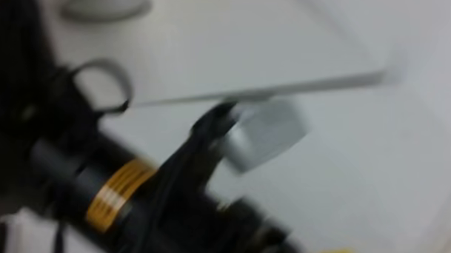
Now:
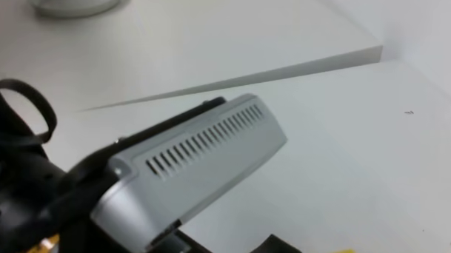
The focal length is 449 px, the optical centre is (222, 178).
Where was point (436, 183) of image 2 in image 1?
[426, 198]
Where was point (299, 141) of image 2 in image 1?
[304, 151]
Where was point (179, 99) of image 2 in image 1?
[195, 104]
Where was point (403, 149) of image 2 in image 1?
[399, 165]
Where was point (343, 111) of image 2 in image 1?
[345, 127]
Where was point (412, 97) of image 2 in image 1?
[409, 120]
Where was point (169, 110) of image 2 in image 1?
[185, 113]
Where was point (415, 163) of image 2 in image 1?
[409, 179]
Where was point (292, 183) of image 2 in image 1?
[296, 187]
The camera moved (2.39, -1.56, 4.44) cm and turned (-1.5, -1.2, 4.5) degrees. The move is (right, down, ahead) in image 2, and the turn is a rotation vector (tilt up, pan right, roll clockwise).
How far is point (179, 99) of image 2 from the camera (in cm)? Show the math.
In image 1: (195, 104)
Lens distortion: small
With the camera's turn undone = (195, 104) rotated by (1.5, 1.2, -4.5) degrees = (198, 94)
Disparity in x = 198 - 179 = 19 px
Pixels from centre = 198 - 222 = -24 px
Depth = (focal length * move right - pixels from centre * move ahead) / disparity = (449 * 2.39 - (-24) * 4.44) / 19 = (1073.11 - (-106.56)) / 19 = 1179.67 / 19 = 62.1 cm
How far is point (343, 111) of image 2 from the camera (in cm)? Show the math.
In image 1: (345, 127)
Lens distortion: small
With the camera's turn undone = (345, 127) rotated by (1.5, 1.2, -4.5) degrees = (351, 105)
Disparity in x = 351 - 343 = 8 px, too small to triangulate
Depth: about 59.9 cm
